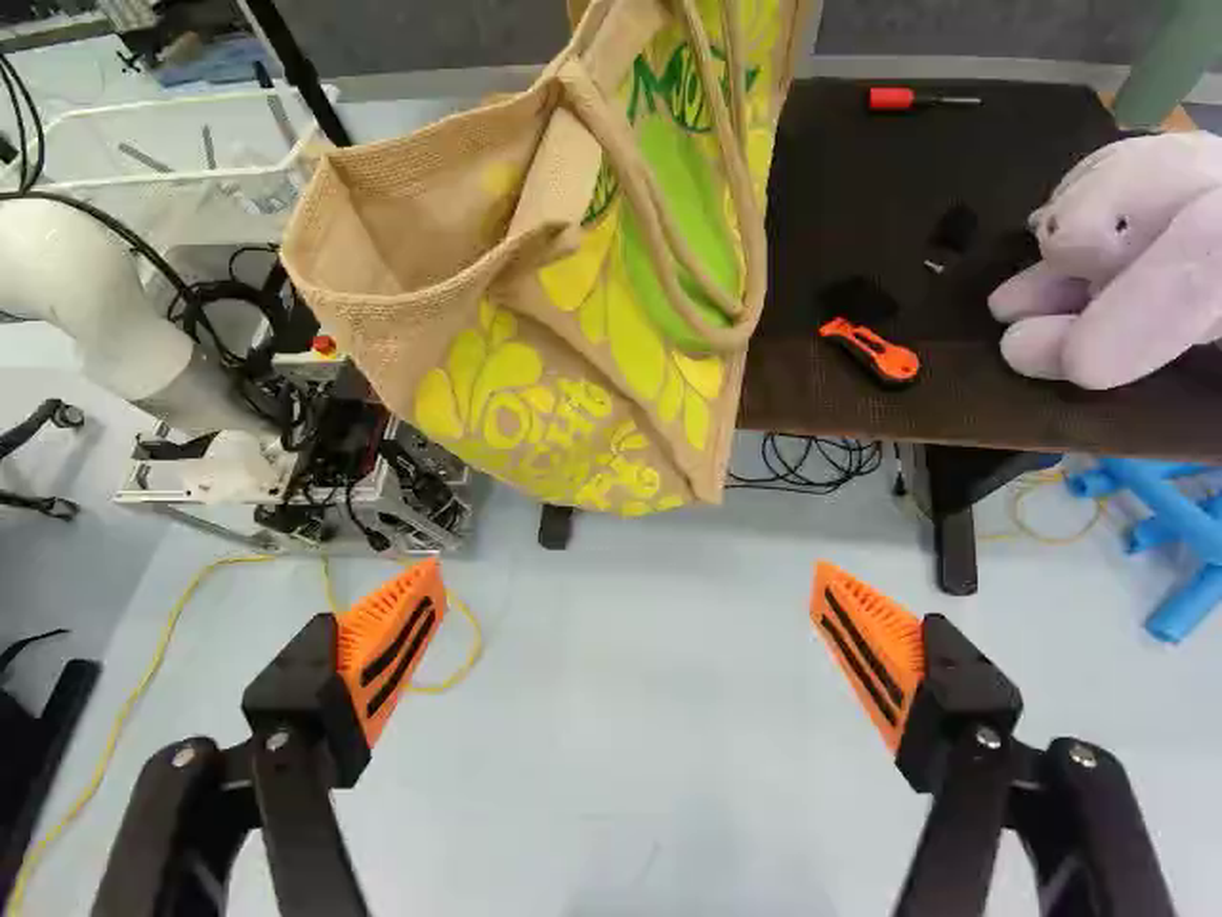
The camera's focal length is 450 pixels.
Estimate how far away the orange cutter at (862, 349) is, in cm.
44.2
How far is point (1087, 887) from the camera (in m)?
0.076
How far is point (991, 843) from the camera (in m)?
0.083
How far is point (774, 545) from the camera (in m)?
1.052
